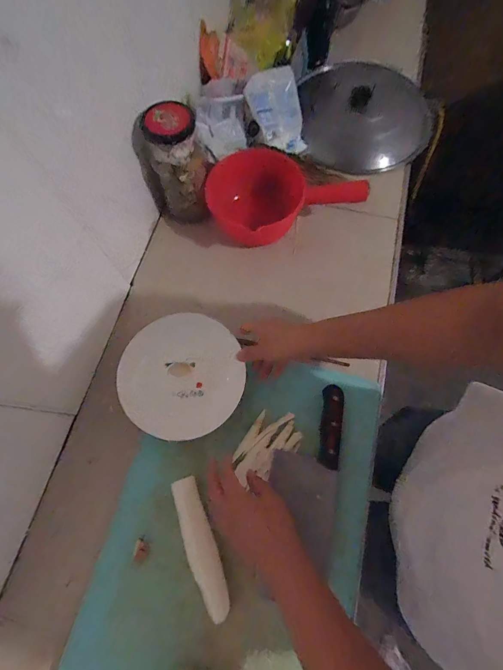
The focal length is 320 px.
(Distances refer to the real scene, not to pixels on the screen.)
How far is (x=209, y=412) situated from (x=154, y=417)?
3.29 inches

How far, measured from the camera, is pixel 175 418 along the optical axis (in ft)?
1.61

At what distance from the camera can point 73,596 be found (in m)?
0.42

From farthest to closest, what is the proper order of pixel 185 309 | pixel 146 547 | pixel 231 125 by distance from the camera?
pixel 231 125 → pixel 185 309 → pixel 146 547

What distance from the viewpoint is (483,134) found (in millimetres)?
769

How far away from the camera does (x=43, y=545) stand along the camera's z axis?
1.480ft

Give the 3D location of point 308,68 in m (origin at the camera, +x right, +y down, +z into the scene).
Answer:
(0.135, -0.632, 0.746)

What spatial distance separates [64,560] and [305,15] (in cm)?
121.7

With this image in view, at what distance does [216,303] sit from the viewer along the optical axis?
22.35 inches

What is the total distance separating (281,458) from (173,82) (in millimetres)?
1067

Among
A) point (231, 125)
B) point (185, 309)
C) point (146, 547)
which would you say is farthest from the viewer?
point (231, 125)

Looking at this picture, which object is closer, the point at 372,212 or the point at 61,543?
the point at 61,543

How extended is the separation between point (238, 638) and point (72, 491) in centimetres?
31.0

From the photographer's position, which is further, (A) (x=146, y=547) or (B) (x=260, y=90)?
(B) (x=260, y=90)

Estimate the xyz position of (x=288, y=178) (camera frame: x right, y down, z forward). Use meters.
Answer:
(0.071, -0.303, 0.609)

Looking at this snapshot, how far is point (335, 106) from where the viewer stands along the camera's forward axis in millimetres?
648

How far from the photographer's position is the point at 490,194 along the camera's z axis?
3.437 ft

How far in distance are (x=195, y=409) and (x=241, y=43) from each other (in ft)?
2.85

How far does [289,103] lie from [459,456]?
2.228ft

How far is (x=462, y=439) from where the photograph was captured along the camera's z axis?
0.43 meters

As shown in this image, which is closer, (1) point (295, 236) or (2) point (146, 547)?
(2) point (146, 547)

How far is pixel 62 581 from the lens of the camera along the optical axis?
0.43m

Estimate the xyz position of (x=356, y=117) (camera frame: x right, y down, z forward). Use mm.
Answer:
(214, -446, 646)
